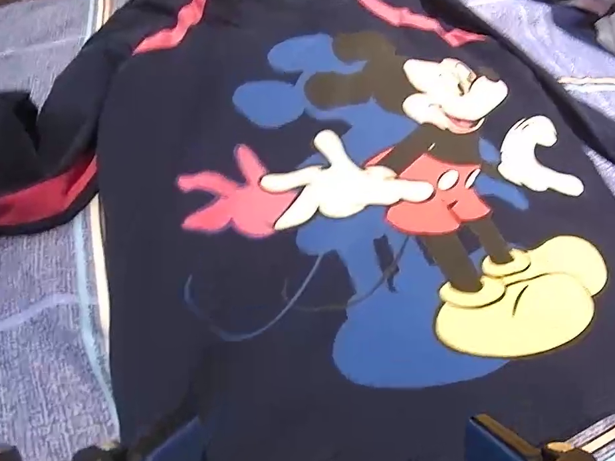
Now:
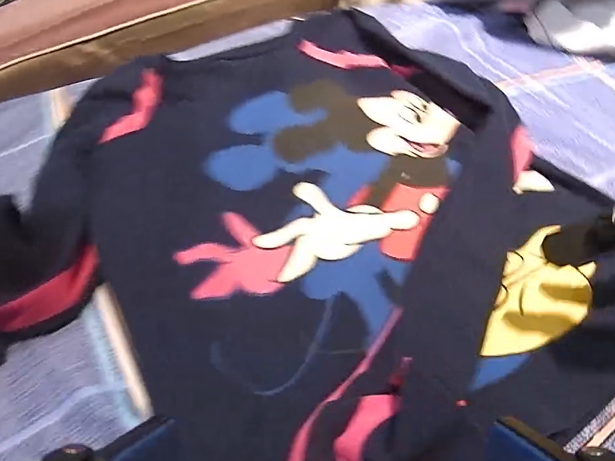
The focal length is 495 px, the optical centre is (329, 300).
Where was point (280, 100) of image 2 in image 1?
[324, 43]
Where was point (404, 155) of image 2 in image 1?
[434, 126]
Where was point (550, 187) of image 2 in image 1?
[576, 193]
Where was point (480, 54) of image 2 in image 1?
[542, 43]
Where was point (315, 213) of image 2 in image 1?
[329, 164]
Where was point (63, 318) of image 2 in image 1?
[52, 222]
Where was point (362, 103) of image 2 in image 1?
[406, 64]
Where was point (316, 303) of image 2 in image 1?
[305, 257]
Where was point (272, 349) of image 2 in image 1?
[248, 294]
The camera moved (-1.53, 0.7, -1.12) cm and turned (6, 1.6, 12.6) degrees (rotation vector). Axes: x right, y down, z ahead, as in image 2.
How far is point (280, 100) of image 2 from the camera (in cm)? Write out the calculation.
Same point in image 1: (324, 43)
Lens distortion: too large to triangulate
Depth by eye ≈ 43.3 cm
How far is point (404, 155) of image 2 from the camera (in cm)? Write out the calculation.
Same point in image 1: (434, 126)
Lens distortion: too large to triangulate
Depth by eye ≈ 38.3 cm
